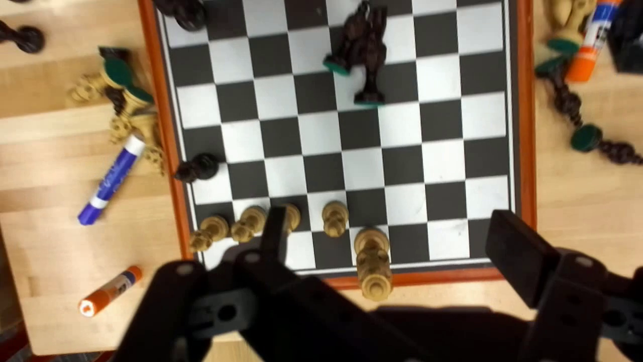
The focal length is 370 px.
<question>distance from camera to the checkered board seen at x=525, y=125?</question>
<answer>Looks like 35.7 cm.</answer>
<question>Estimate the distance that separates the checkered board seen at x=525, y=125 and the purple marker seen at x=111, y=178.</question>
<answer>Approximately 42.9 cm.</answer>
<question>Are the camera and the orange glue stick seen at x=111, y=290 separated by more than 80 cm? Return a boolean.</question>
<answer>false</answer>
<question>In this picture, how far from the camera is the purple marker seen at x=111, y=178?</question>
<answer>I'd say 39.7 cm.</answer>
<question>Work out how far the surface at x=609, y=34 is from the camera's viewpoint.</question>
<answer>That's 35.2 cm.</answer>
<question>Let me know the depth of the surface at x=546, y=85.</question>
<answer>Roughly 36.4 cm from the viewpoint.</answer>
